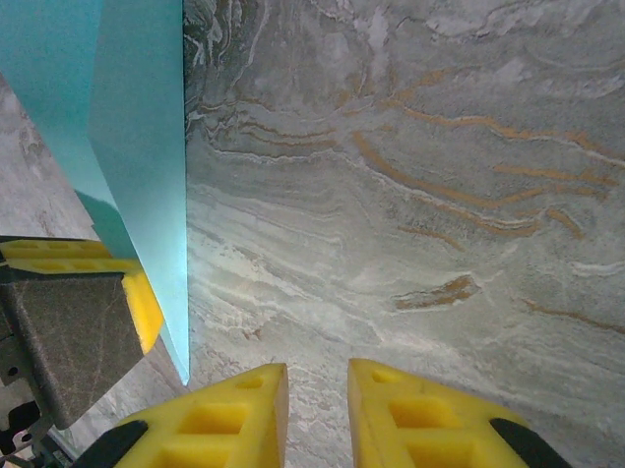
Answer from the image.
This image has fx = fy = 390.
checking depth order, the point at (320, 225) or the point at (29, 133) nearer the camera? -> the point at (320, 225)
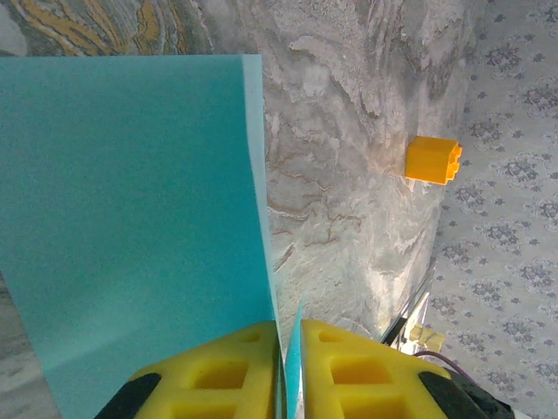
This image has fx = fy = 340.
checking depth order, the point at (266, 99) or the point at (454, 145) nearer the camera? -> the point at (266, 99)
